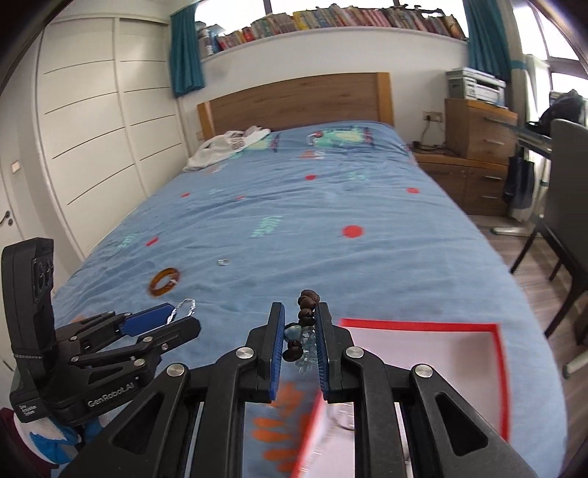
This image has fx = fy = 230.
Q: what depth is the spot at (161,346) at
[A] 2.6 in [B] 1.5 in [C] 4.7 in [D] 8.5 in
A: [C] 4.7 in
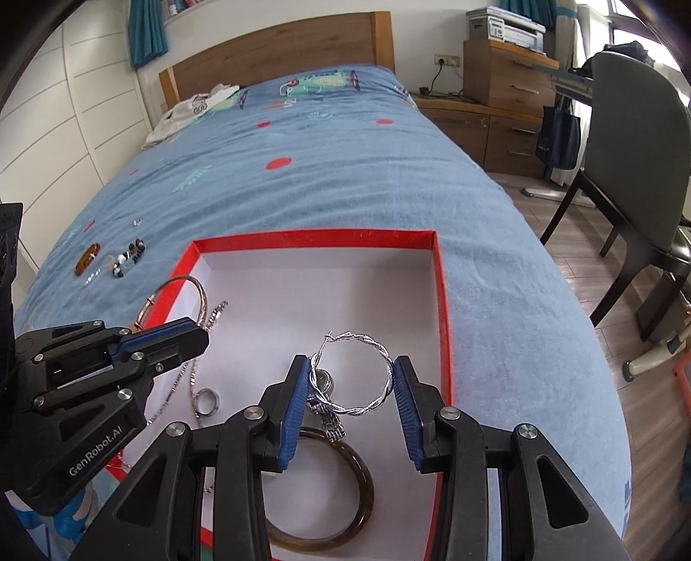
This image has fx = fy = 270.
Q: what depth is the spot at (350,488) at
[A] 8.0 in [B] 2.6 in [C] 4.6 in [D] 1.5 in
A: [C] 4.6 in
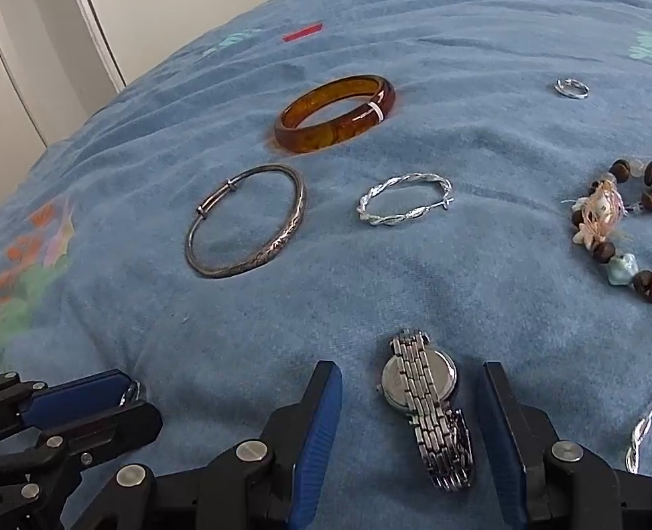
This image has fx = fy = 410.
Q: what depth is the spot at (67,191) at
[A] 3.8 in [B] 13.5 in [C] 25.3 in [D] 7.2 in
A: [B] 13.5 in
